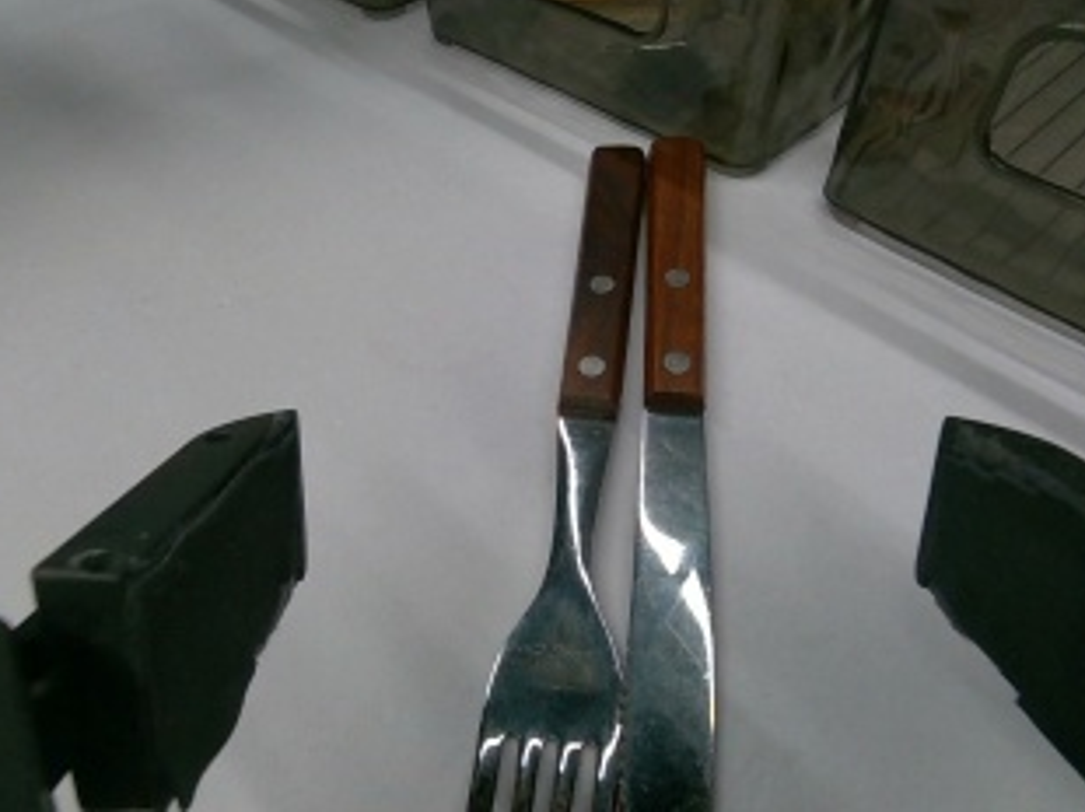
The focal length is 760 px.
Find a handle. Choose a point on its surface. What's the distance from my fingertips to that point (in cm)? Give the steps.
Where the fingertips would meet: pixel (595, 437), depth ≈ 11.2 cm
Handle: pixel (614, 173), depth ≈ 21.3 cm
Ahead = object depth − fingertip depth = 21.3 − 11.2 = 10.1 cm
Right of the fingertips ≈ 1.3 cm
Down from the fingertips ≈ -6.8 cm
Straight-line distance = √(ahead² + right² + down²) = √(10.1² + 1.3² + (-6.8)²) = 12.2 cm
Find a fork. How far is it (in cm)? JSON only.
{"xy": [554, 701], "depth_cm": 12.8}
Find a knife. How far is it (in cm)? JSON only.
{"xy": [673, 642], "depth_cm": 13.4}
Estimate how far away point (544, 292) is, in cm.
19.6
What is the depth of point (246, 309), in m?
0.199
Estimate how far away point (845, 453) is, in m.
0.160
